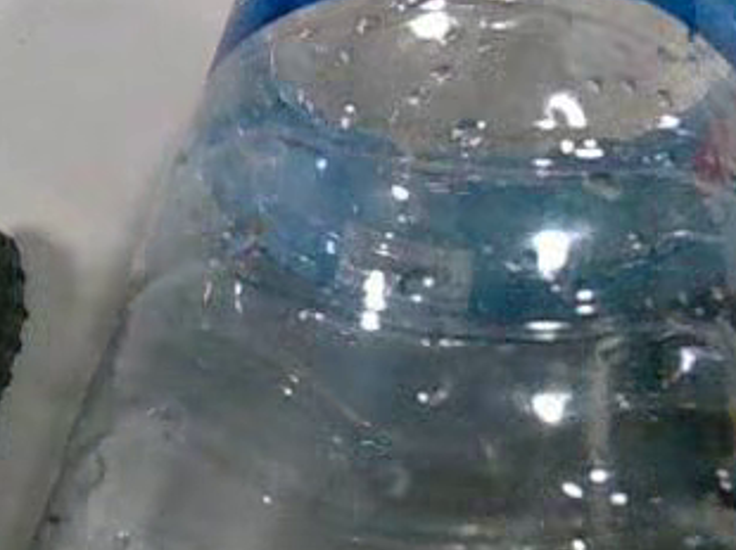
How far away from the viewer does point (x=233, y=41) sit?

Approx. 85 mm

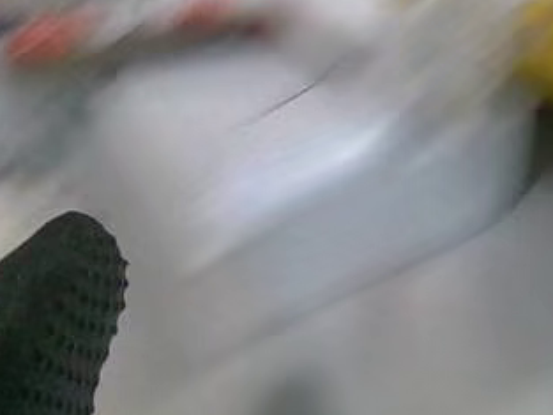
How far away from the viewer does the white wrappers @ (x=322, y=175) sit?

Approx. 174 mm

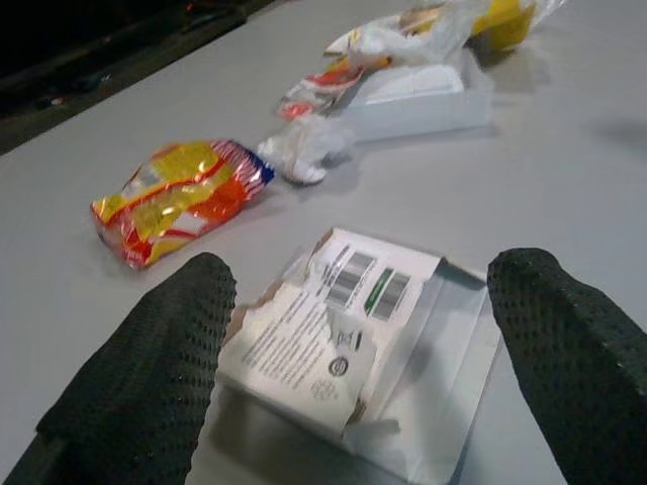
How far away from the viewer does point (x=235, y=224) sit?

Approx. 287 mm

